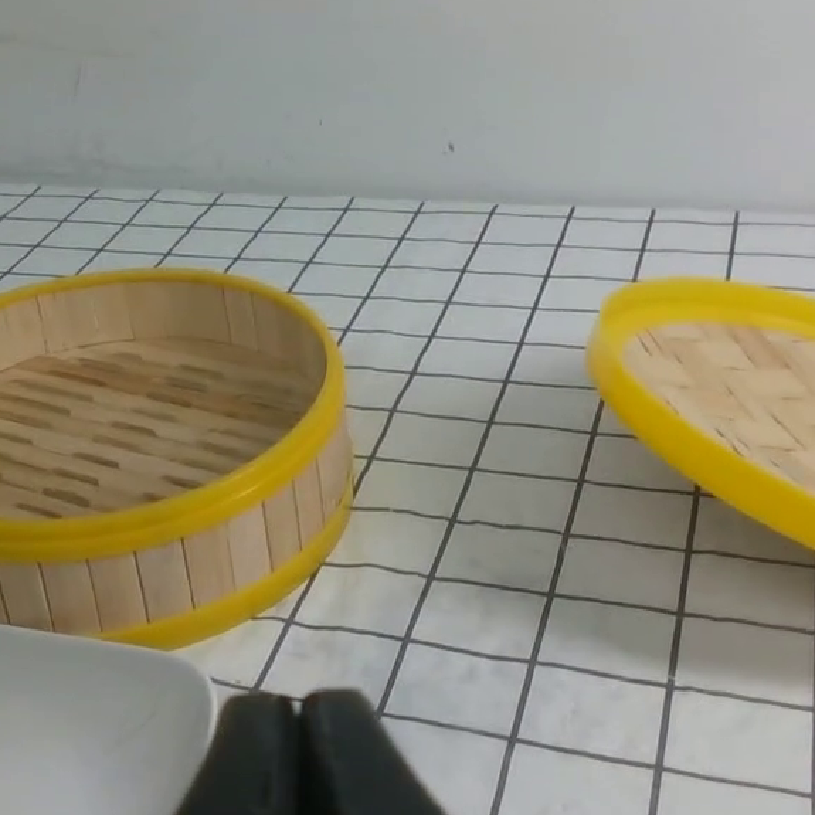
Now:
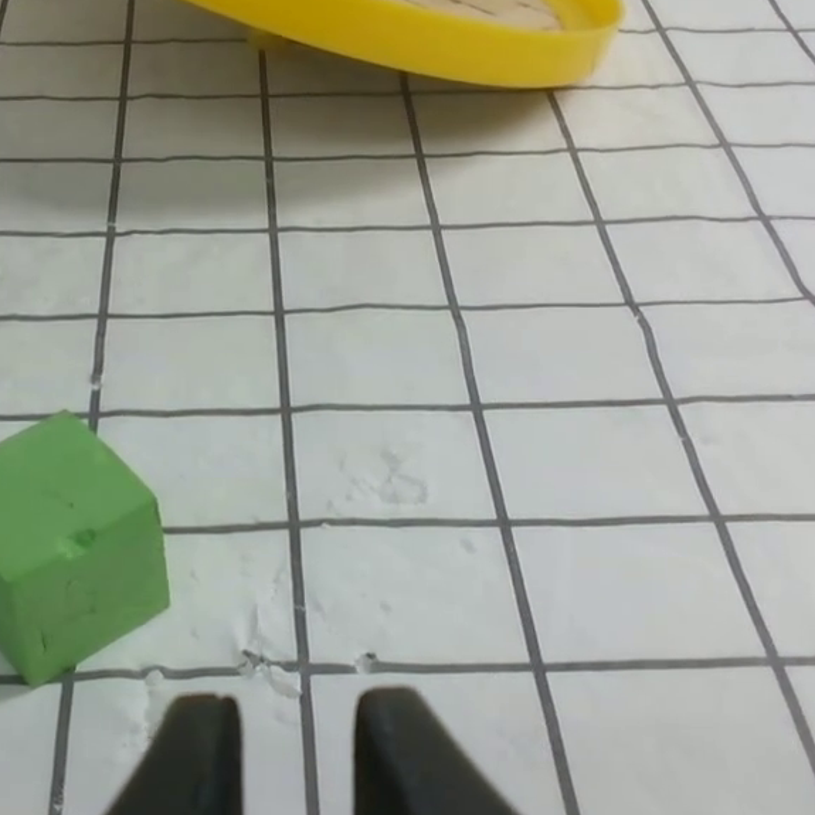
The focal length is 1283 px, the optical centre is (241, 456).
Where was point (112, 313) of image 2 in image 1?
[667, 767]
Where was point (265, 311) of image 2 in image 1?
[803, 792]
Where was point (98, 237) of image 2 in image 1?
[659, 688]
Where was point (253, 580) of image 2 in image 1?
out of view
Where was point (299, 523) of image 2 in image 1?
out of view
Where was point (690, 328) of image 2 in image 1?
out of view
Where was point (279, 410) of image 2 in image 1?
out of view
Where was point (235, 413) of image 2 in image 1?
out of view
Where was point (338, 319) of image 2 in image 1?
out of view
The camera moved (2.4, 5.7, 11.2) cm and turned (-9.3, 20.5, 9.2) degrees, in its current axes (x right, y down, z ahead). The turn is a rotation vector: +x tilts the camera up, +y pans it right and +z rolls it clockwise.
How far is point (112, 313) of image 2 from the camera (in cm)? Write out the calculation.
Same point in image 1: (667, 767)
Lens distortion: small
Without the rotation = (667, 767) rotated by (9.3, -20.5, -9.2) degrees = (215, 510)
Shift in y = 510 − 313 = 197 px
Pixels from centre = 510 − 456 = 54 px
Depth = (focal length × move down − pixels from centre × move ahead) / shift = (1283 × 5.7 − 54 × 11.2) / 197 = (7313.1 − 604.8) / 197 = 6708.3 / 197 = 34.1 cm
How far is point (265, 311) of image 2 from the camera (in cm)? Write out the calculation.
Same point in image 1: (803, 792)
Lens distortion: small
Without the rotation = (803, 792) rotated by (9.3, -20.5, -9.2) degrees = (331, 508)
Shift in y = 508 − 311 = 197 px
Pixels from centre = 508 − 456 = 52 px
Depth = (focal length × move down − pixels from centre × move ahead) / shift = (1283 × 5.7 − 52 × 11.2) / 197 = (7313.1 − 582.4) / 197 = 6730.7 / 197 = 34.2 cm
